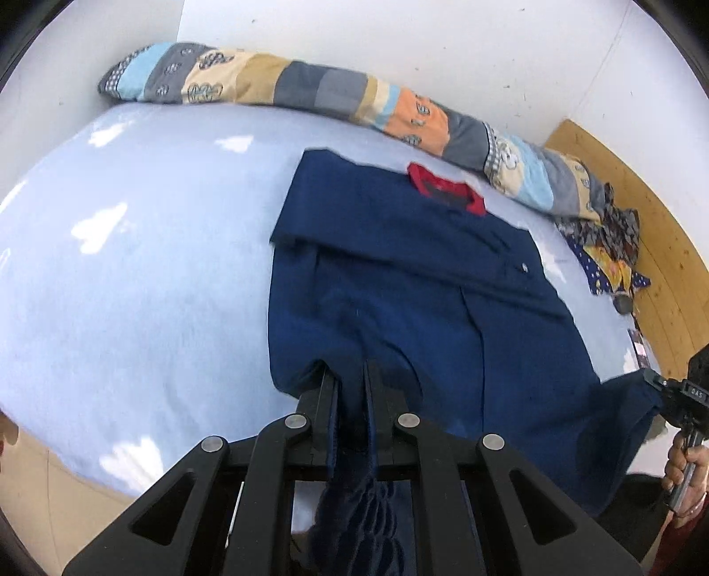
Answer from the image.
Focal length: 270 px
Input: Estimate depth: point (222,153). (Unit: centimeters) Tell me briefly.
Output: The depth is 39.5 centimeters.
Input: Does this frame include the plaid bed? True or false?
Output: false
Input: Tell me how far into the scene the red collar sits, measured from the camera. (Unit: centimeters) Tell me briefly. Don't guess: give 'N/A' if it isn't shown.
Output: Roughly 52.4 centimeters from the viewpoint.
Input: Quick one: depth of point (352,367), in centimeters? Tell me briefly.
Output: Roughly 12.9 centimeters from the viewpoint.
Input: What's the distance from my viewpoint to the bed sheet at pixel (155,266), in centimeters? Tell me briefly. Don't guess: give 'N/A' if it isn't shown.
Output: 23.9 centimeters, roughly.
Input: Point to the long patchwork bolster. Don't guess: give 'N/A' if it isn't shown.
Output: (310,89)
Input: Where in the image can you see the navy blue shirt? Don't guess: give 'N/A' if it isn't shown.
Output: (398,284)
